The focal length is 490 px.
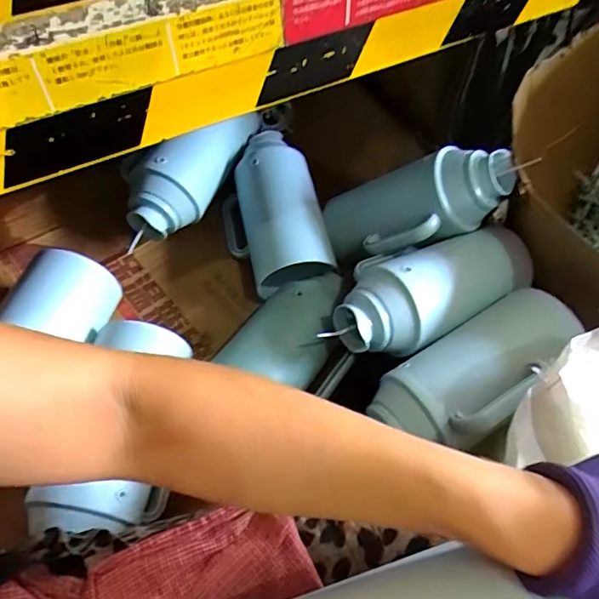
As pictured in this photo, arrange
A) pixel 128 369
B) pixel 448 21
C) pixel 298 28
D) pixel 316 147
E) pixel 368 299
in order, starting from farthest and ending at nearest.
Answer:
pixel 316 147 → pixel 368 299 → pixel 448 21 → pixel 298 28 → pixel 128 369

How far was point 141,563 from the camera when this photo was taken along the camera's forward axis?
1.156 ft

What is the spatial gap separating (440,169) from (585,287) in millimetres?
287

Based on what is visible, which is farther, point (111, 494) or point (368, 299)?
point (368, 299)

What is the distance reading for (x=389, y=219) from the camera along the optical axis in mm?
889

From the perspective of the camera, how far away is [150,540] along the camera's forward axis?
360 mm

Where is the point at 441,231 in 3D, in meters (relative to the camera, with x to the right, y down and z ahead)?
(0.243, -0.116, 0.847)

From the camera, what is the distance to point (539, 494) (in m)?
0.24

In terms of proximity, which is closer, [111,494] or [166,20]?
[166,20]

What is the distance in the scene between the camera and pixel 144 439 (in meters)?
0.28

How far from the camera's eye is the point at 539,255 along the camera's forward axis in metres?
0.83

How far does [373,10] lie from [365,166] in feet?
1.74

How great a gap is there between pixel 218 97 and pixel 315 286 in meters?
0.45

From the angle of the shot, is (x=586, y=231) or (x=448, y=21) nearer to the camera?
(x=448, y=21)

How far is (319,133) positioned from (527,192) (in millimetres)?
370

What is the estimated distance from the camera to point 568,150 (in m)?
1.07

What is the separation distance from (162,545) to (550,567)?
257mm

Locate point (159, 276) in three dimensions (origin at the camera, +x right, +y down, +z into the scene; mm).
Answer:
(-274, -46, 965)

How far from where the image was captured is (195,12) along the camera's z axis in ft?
1.24

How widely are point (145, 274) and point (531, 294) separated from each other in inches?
26.64

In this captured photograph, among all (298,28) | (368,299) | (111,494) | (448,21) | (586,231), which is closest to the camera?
(298,28)

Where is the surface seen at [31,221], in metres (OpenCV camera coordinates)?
(-0.502, -0.146, 0.924)

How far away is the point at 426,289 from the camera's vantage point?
0.74 m
